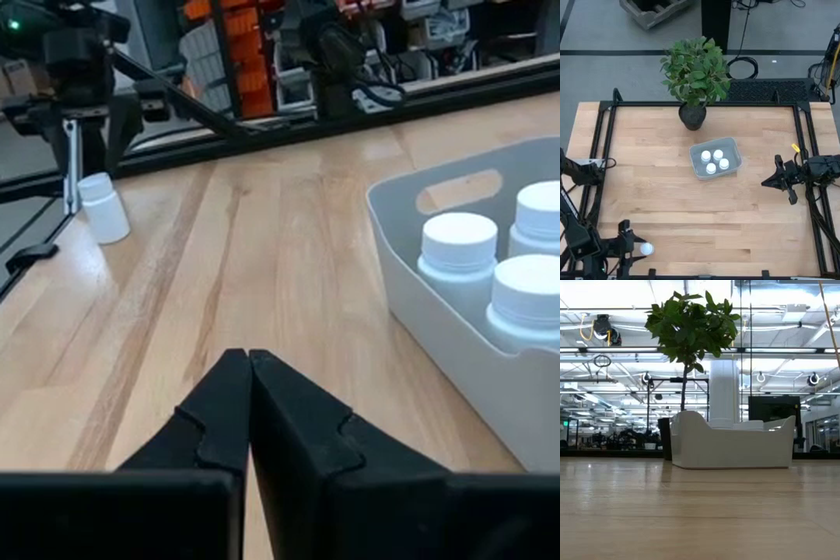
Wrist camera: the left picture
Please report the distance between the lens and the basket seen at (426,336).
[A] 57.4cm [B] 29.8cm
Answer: [B]
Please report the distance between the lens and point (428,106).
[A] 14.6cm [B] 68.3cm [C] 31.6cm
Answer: [B]
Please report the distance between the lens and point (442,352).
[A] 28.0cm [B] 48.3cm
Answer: [A]
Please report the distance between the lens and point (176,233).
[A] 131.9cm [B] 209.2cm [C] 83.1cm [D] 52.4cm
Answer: [D]
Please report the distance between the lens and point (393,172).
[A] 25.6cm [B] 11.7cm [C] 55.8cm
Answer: [C]
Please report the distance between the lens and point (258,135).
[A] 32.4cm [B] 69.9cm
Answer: [B]
